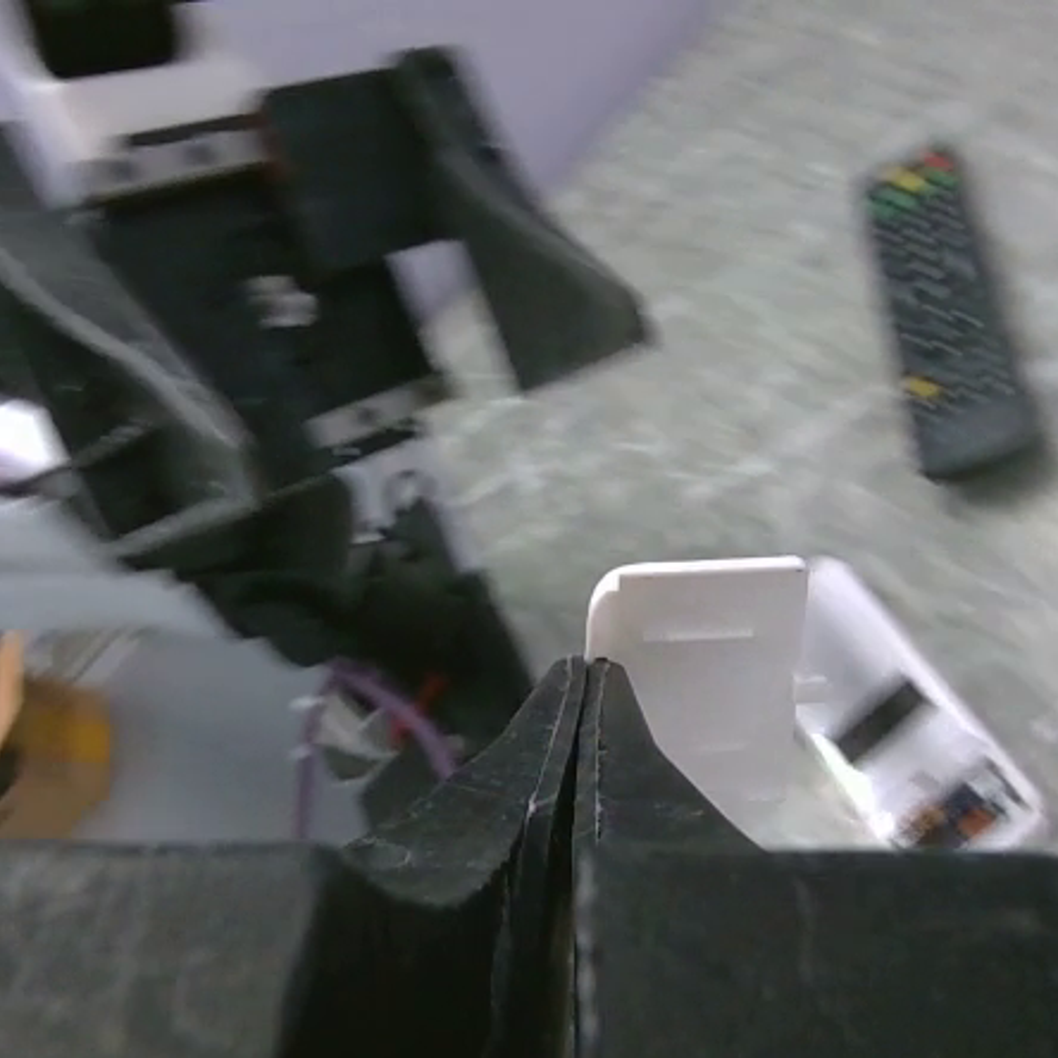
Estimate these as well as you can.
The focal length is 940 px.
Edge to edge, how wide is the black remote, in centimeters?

It measures about 4.3 cm.

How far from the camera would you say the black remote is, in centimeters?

About 35.8 cm.

